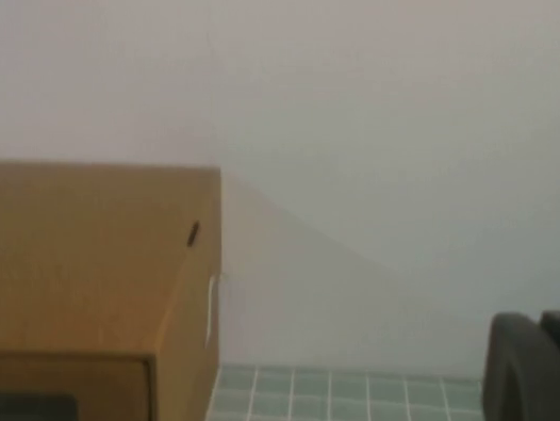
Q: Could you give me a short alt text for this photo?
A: A brown boxy object stands in front of a plain pale wall, with a tiled surface below and part of a dark gripper at the right edge.
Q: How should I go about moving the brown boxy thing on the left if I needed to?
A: Check first whether it is fixed in place or heavy, then support it from both sides rather than pulling on one edge.
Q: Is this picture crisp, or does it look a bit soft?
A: It looks rather soft, with little fine detail showing.
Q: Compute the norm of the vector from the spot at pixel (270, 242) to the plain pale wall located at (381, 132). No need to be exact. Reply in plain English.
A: Looks like 18 cm.
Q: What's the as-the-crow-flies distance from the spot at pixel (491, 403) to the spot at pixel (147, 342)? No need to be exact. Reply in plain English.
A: The distance is about 35 cm.
